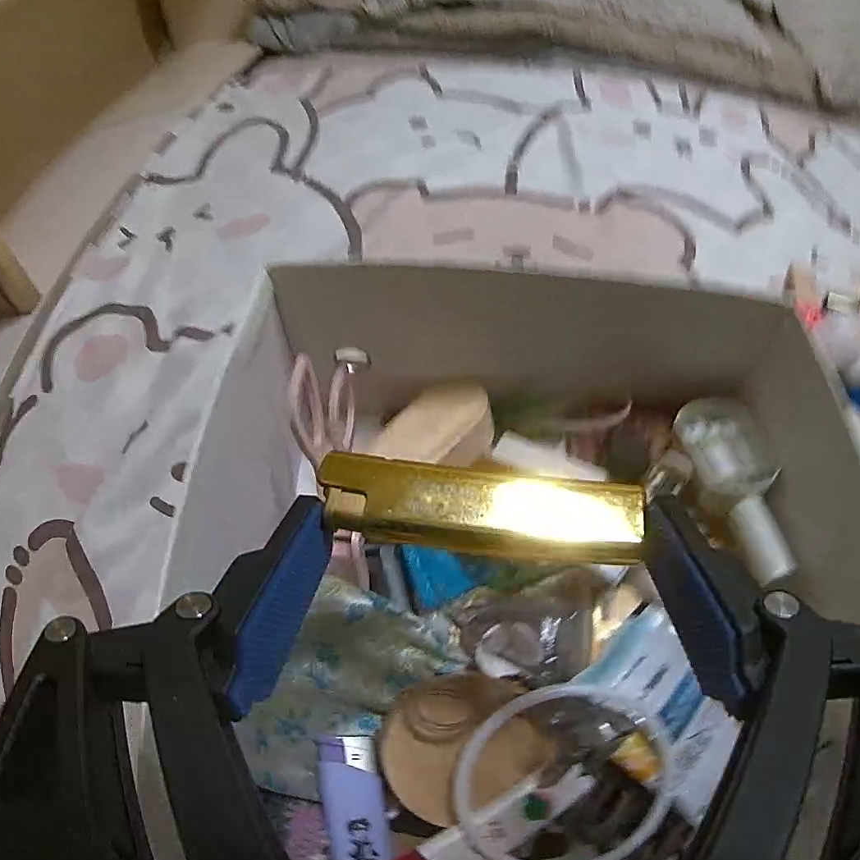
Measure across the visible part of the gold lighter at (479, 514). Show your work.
True size ≈ 2.0 cm
Endpoints: (475, 555), (484, 470)
Size in the image = √((484 - 475)² + (555 - 470)²) = 85 px
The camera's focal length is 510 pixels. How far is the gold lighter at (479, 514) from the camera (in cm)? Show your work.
Distance = focal length × true size / size in the image = 510 × 2.0 / 85 = 12.0 cm
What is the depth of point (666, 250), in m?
0.417
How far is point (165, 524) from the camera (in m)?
0.234
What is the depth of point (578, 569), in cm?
21.2
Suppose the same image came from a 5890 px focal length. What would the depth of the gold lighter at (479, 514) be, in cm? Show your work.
Distance = focal length × true size / size in the image = 5890 × 2.0 / 85 = 138.6 cm
